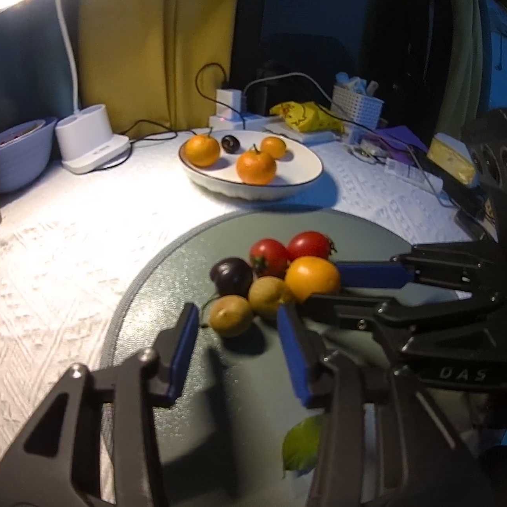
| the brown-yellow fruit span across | 2.5cm. |
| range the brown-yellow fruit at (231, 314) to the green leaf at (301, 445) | 8.1cm. |
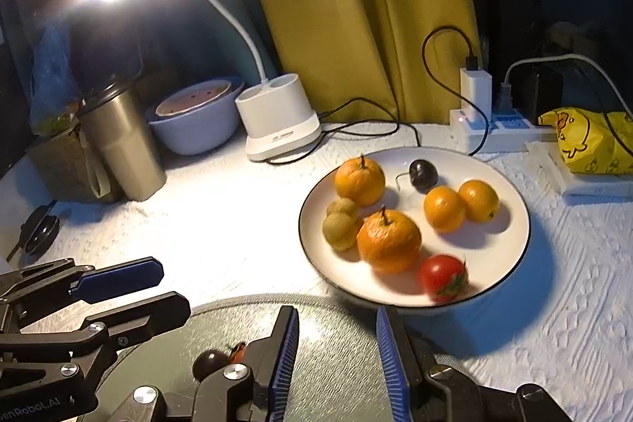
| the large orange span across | 4.3cm. |
